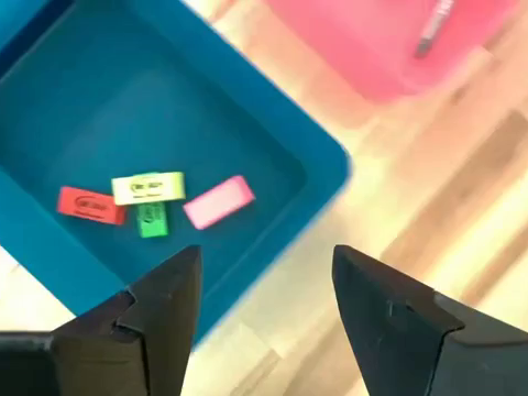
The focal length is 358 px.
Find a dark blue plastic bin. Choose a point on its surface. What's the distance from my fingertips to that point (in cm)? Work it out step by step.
Where the fingertips would meet: at (274, 263), depth ≈ 11.0 cm
Dark blue plastic bin: at (327, 165), depth ≈ 25.2 cm
Forward = object depth - fingertip depth = 25.2 - 11.0 = 14.2 cm
Right of the fingertips ≈ 5.1 cm
Down from the fingertips ≈ -4.4 cm
Total distance = √(forward² + right² + down²) = √(14.2² + 5.1² + (-4.4)²) = 15.7 cm
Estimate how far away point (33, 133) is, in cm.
27.9
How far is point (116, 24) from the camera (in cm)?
28.2
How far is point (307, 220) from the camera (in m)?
0.231
